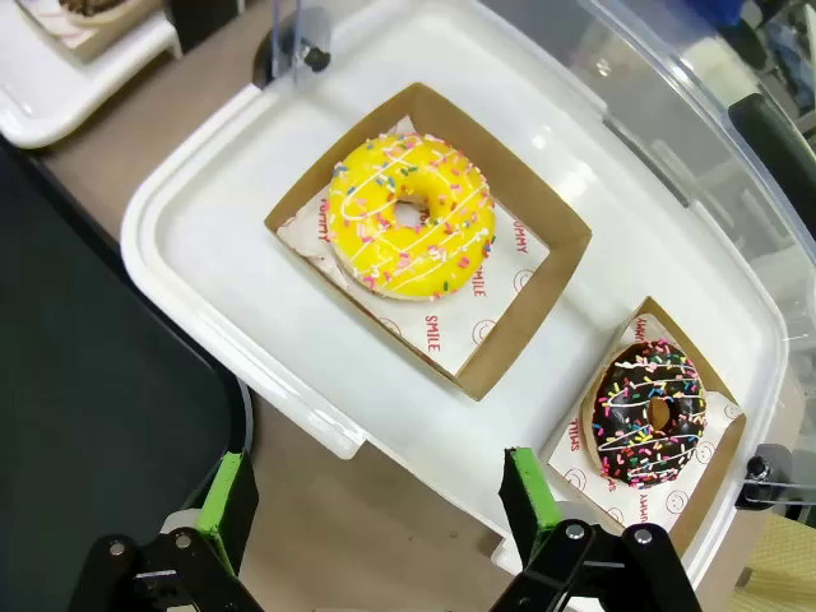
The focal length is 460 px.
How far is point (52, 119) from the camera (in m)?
0.205
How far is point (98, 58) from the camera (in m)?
0.236
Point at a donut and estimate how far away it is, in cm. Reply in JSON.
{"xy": [423, 260], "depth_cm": 23.0}
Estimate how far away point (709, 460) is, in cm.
28.2
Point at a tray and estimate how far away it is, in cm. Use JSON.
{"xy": [199, 249], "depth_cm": 23.5}
